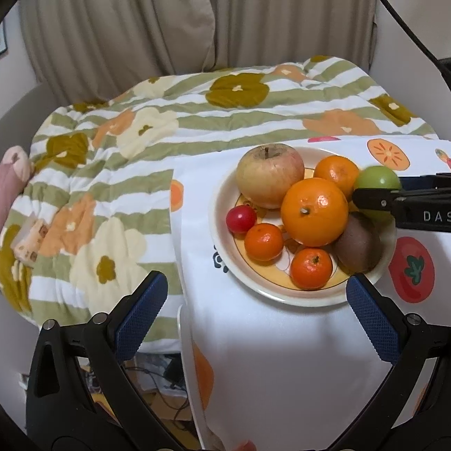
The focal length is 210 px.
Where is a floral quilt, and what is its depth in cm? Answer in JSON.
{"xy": [120, 146], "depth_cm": 64.1}
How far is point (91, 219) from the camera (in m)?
0.476
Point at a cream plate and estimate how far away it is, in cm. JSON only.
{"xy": [221, 194], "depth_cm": 22.7}
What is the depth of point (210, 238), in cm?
22.9
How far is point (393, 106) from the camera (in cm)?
72.3
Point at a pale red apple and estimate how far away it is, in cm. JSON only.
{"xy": [270, 175], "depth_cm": 19.3}
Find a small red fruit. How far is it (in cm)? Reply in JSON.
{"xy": [241, 219], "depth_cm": 20.5}
